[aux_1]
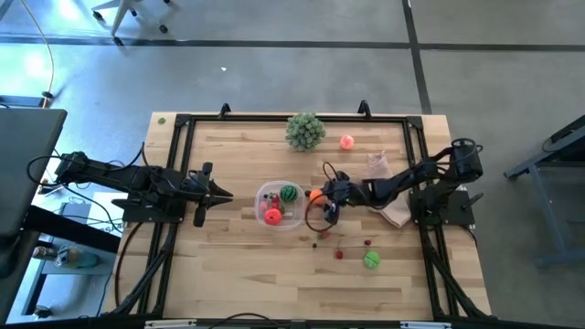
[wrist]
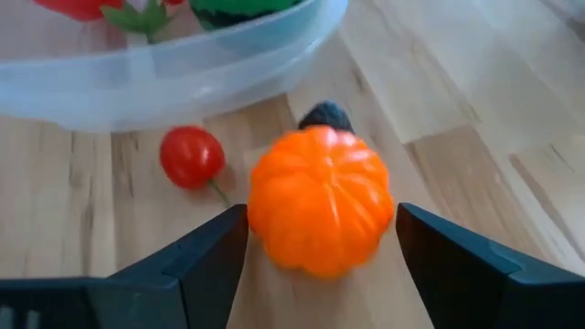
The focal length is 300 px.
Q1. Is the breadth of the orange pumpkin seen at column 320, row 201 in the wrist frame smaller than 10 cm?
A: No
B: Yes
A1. B: Yes

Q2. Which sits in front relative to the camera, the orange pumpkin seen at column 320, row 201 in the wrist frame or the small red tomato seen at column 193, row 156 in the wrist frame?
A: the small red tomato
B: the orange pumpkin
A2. B: the orange pumpkin

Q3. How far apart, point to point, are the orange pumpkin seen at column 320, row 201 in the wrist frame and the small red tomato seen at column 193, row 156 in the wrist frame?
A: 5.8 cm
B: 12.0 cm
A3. A: 5.8 cm

